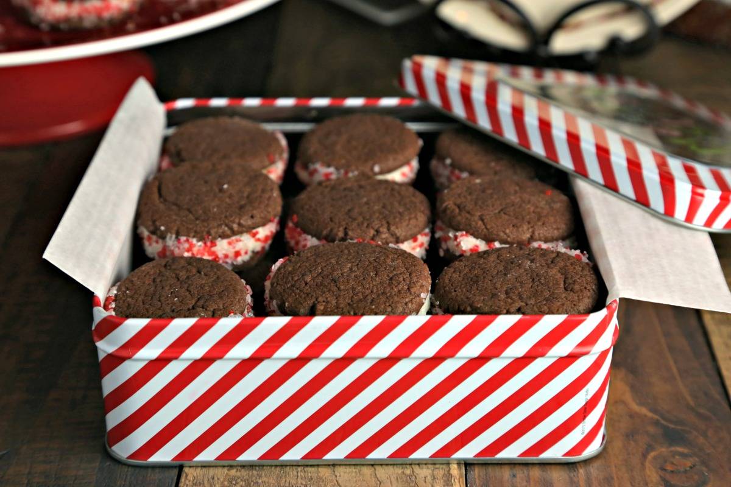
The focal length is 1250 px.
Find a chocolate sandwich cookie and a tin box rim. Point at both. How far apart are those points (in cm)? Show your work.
Chocolate sandwich cookie: pixel (515, 284), depth: about 46.5 cm
Tin box rim: pixel (321, 325), depth: about 42.3 cm
Difference in the image plane: about 7.1 cm
Depth difference = 46.5 - 42.3 = 4.2 cm
Straight-line distance = sqrt(difference in the image plane^2 + depth difference^2) = sqrt(7.1^2 + 4.2^2) = 8.2 cm
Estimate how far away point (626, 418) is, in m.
0.483
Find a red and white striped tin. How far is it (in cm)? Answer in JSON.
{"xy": [351, 379], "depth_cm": 43.5}
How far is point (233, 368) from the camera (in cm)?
43.1
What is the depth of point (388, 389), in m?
0.438
